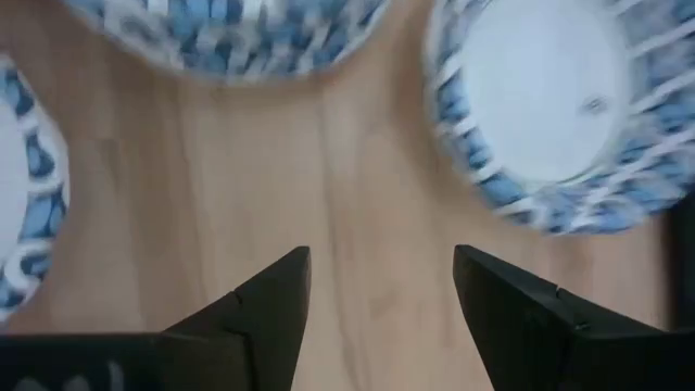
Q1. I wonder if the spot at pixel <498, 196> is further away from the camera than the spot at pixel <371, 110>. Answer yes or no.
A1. no

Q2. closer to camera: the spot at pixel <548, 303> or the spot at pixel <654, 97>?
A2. the spot at pixel <548, 303>

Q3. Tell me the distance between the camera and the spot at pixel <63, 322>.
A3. about 188 millimeters

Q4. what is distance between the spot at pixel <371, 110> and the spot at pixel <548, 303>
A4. about 166 millimeters

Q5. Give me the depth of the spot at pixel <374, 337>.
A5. about 221 millimeters

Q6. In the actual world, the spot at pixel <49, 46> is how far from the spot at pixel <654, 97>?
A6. about 354 millimeters

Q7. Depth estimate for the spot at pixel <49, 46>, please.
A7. about 181 millimeters

